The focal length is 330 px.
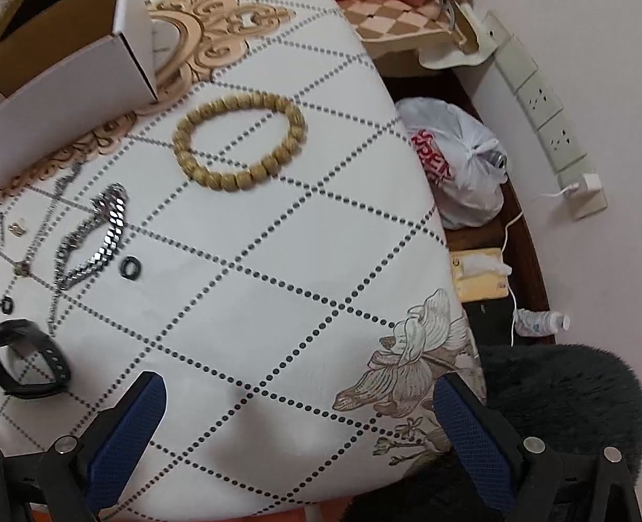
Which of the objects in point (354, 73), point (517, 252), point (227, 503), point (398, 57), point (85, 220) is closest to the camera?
point (227, 503)

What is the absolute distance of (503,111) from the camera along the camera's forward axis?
56.3cm

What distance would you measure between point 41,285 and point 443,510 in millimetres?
279

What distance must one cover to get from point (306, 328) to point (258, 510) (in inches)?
4.51

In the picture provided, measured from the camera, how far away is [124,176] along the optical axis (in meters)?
0.18

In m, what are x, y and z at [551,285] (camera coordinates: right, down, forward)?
(0.487, 0.042, 0.556)

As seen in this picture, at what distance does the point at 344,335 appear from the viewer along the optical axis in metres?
0.17

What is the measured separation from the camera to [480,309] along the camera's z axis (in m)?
0.60

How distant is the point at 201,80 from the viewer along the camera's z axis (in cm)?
19.7

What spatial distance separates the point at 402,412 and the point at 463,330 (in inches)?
2.34

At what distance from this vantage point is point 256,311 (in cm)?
16.8

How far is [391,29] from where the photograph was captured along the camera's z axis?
511 millimetres

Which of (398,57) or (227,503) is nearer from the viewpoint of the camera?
(227,503)

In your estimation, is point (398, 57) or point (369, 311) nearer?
point (369, 311)

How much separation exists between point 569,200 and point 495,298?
0.24 meters

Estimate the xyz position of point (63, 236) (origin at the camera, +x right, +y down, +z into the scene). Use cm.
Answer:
(-17.1, -2.0, 16.7)

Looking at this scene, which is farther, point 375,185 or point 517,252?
point 517,252

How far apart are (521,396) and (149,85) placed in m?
0.30

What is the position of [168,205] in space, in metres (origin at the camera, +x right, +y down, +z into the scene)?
(-0.090, -0.034, 0.176)

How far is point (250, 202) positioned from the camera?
181mm

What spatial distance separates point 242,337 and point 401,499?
13.3 cm

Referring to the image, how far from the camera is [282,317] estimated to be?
6.65 inches

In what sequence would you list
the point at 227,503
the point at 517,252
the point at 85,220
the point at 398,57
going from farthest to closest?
1. the point at 517,252
2. the point at 398,57
3. the point at 85,220
4. the point at 227,503
